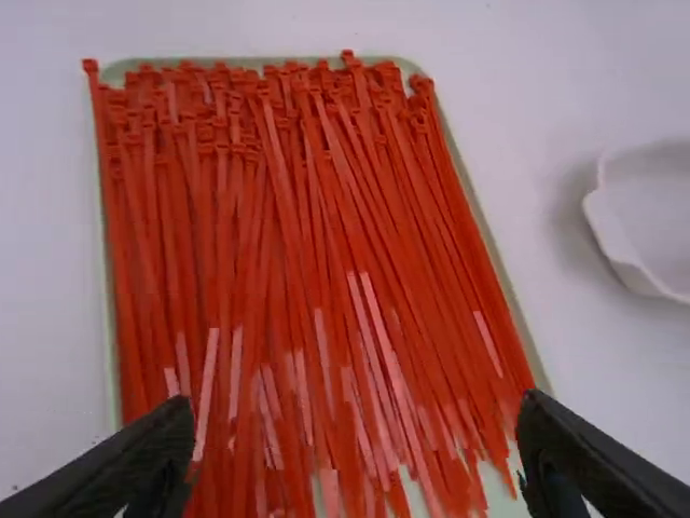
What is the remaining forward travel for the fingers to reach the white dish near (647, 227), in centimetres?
approx. 27.6 cm
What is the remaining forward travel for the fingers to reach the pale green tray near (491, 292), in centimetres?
approx. 19.0 cm
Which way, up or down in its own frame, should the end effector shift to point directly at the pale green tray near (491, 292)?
down
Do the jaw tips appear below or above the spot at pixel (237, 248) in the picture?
below
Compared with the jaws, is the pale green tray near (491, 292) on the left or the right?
right
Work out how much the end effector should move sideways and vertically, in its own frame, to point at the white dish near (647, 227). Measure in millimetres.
259 mm right; 62 mm down
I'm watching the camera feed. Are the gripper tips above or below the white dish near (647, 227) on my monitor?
below
